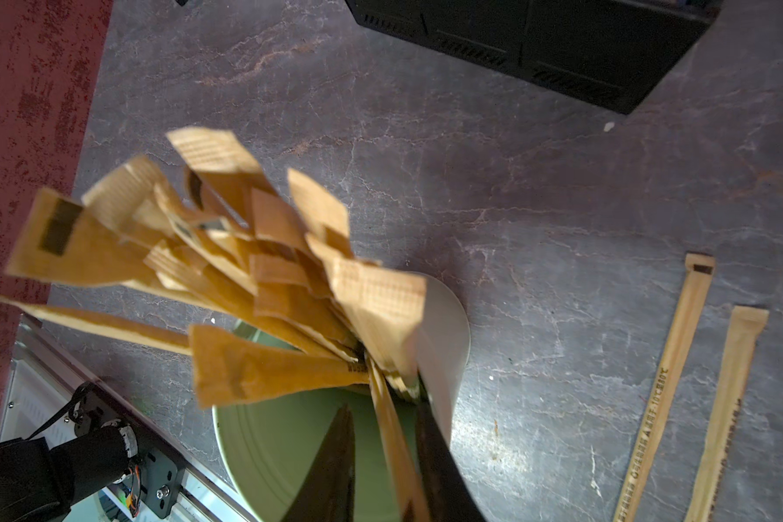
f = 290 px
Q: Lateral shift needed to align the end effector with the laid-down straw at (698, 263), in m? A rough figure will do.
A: 0.21 right
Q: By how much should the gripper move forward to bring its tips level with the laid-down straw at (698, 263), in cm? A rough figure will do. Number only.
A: 11
